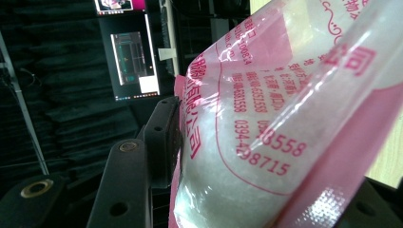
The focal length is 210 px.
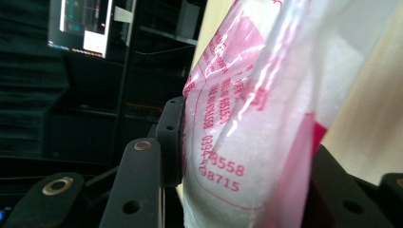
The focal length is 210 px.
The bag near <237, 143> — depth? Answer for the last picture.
0.2 ft

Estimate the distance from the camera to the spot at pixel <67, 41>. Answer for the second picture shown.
5.7 ft

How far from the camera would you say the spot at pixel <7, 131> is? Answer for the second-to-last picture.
7.7 ft

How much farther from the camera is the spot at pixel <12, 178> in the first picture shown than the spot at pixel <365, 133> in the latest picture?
7.6 ft

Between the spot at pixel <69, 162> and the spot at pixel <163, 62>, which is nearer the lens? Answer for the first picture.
the spot at pixel <163, 62>

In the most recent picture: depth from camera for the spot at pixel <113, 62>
6.3 ft

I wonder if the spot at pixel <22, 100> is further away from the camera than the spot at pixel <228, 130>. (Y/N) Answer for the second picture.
Y

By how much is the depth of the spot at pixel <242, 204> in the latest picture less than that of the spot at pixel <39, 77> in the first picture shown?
7.2 ft

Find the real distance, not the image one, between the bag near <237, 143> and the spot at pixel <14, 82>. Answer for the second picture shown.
9.1 ft

